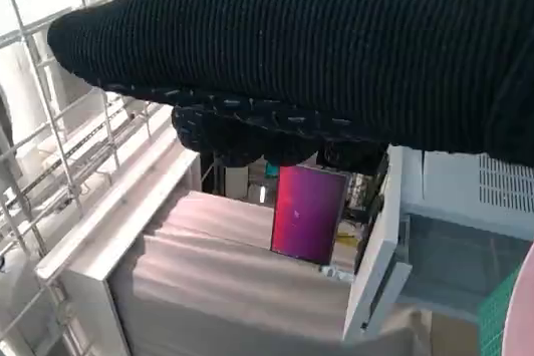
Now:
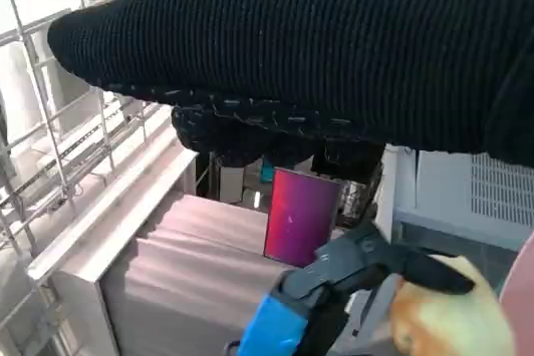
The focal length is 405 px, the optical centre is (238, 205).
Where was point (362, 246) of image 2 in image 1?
moved
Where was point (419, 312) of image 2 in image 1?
moved
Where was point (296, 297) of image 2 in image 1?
moved
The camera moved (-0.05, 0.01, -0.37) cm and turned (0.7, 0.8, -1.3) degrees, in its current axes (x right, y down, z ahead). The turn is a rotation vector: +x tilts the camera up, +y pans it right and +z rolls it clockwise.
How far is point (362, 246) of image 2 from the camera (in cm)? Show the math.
In image 1: it moved, so can't triangulate
Depth: about 21.1 cm
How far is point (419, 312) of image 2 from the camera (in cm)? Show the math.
In image 1: it moved, so can't triangulate
Depth: about 20.4 cm
